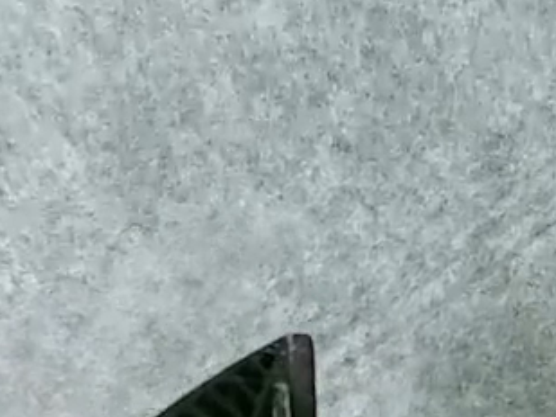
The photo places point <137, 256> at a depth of 19.2 cm.
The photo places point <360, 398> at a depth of 19.1 cm.
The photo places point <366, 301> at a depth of 18.7 cm.
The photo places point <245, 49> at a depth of 18.2 cm.
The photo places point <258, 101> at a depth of 18.3 cm.
